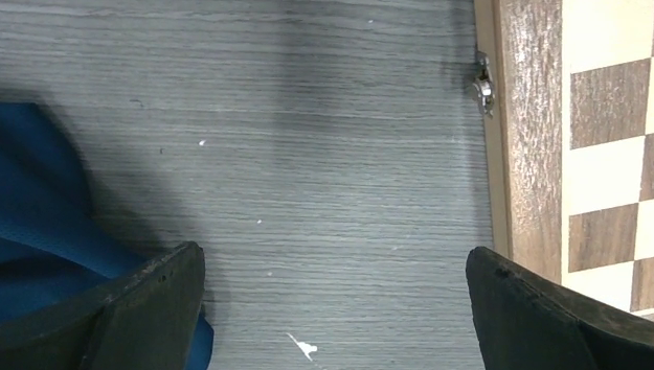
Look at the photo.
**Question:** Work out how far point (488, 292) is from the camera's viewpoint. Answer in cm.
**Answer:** Roughly 12.2 centimeters.

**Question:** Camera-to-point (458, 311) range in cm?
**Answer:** Roughly 24.2 centimeters.

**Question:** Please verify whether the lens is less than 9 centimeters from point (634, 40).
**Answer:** No.

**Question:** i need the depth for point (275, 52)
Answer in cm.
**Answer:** Roughly 18.7 centimeters.

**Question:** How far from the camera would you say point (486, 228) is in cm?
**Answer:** Roughly 22.2 centimeters.

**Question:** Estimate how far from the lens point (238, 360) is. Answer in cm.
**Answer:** Roughly 25.4 centimeters.

